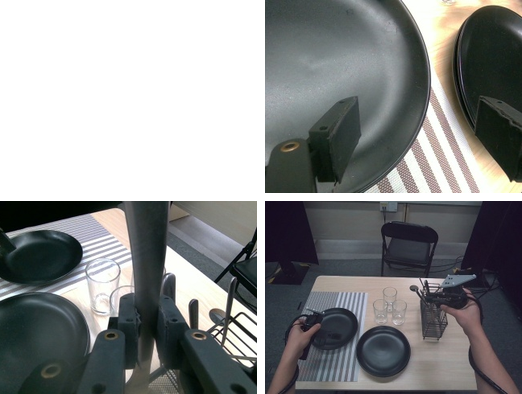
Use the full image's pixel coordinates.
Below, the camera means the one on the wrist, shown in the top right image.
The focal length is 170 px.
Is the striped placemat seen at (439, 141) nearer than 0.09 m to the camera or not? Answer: No.
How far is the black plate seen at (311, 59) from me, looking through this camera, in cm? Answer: Around 14.9 cm.
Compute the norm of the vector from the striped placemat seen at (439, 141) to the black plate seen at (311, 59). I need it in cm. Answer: Around 15.1 cm.
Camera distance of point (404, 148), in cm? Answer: Around 14.4 cm.
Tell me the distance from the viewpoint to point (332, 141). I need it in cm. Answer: Around 6.7 cm.
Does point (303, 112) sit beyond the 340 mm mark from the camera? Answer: No.
